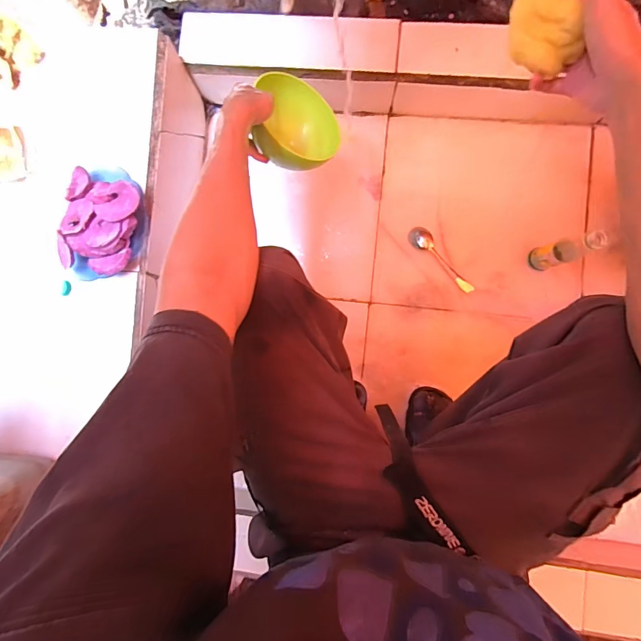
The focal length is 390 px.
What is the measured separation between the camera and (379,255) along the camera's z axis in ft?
2.559

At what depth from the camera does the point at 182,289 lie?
0.940ft

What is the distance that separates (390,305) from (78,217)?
559mm

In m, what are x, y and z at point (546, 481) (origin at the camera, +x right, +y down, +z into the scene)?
(0.216, 0.153, 0.380)

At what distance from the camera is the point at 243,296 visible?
1.067ft

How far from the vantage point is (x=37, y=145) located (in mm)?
621

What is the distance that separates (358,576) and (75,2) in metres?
0.845

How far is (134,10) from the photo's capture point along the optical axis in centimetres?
81.8

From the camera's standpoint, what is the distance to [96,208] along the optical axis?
57.1cm

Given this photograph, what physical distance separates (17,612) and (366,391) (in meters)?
0.649

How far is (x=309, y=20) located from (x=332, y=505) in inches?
31.70

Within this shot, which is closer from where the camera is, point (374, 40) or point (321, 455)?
point (321, 455)

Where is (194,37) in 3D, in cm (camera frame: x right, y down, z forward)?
(-23.6, -52.8, 70.0)

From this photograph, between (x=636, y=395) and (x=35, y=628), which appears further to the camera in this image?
(x=636, y=395)

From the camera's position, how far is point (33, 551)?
17.6 centimetres

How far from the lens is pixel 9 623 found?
15.3 cm

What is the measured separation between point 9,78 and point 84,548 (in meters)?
0.770

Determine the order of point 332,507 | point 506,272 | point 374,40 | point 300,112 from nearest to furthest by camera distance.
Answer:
1. point 332,507
2. point 300,112
3. point 374,40
4. point 506,272

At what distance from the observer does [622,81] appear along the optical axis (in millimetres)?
330

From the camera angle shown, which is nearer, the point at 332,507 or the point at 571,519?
the point at 571,519

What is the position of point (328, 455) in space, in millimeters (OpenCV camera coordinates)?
(8, 148, 431)

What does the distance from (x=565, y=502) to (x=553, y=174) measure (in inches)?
25.98

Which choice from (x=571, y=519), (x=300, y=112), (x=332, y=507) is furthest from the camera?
(x=300, y=112)
